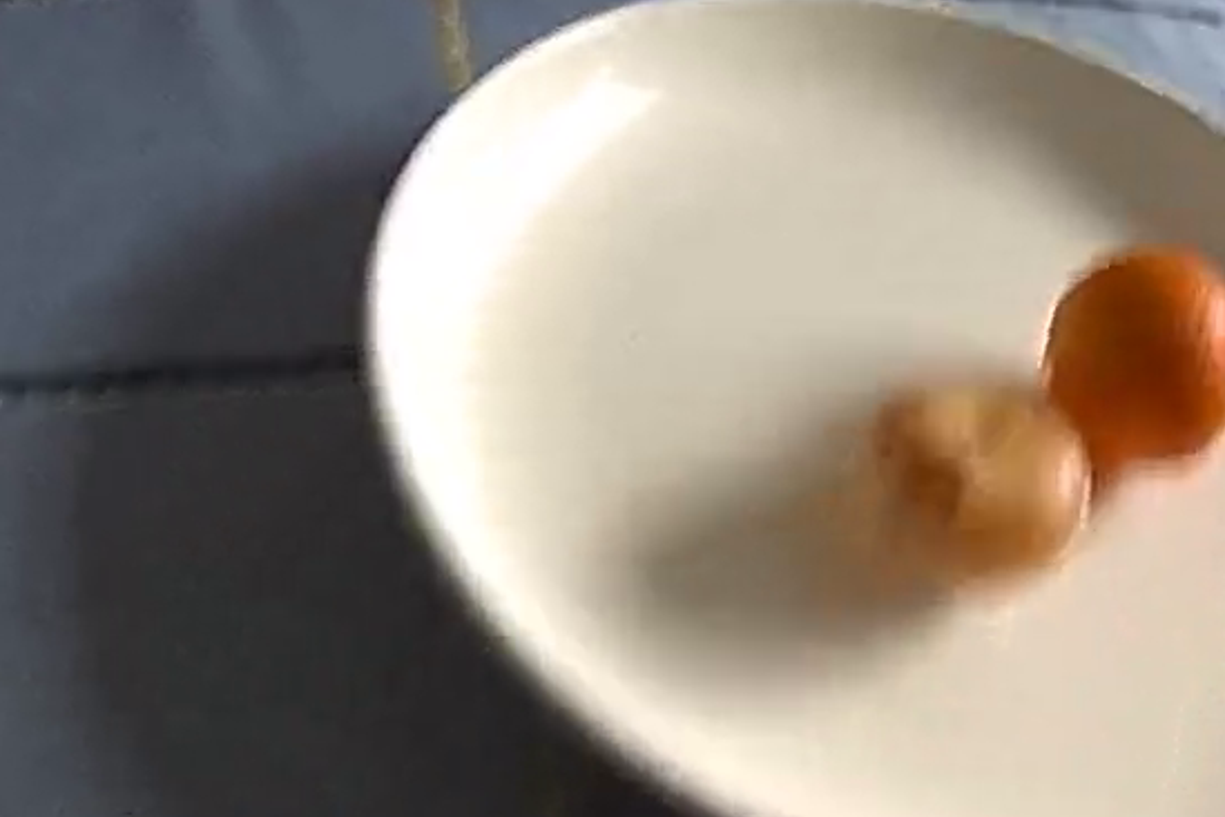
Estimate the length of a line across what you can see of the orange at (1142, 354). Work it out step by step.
True span ≈ 4.7 cm
Edge pixels: (1110, 255), (1180, 467)
Span in the image = √((1180 - 1110)² + (467 - 255)²) = 223 px
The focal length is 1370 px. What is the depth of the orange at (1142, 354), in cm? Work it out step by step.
Depth = focal length · true span / span in the image = 1370 · 4.7 / 223 = 28.9 cm
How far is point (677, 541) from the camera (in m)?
0.264
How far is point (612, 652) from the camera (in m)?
0.239
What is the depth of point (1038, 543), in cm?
24.5
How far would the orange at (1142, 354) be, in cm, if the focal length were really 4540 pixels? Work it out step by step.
Depth = focal length · true span / span in the image = 4540 · 4.7 / 223 = 95.7 cm
